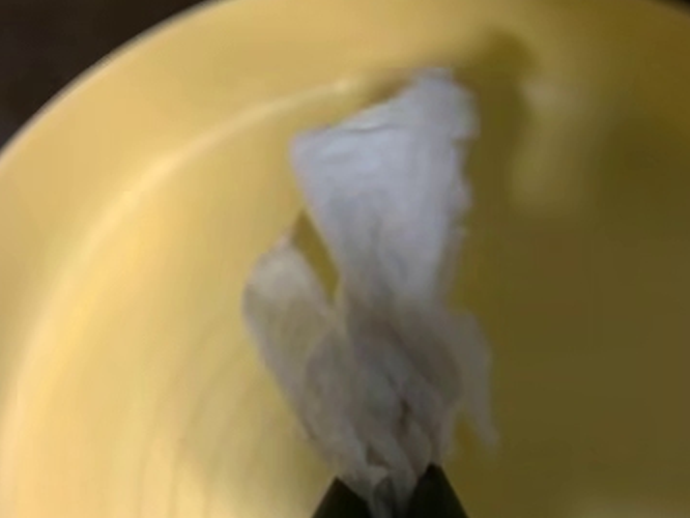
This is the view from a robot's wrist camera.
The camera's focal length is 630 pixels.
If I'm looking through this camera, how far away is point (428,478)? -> around 8.6 centimeters
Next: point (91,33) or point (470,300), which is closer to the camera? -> point (470,300)
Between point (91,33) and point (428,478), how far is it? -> around 11.2 centimeters
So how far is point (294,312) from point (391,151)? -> around 3.3 centimeters
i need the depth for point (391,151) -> around 11.0 centimeters
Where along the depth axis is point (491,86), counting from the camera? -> around 10.8 centimeters
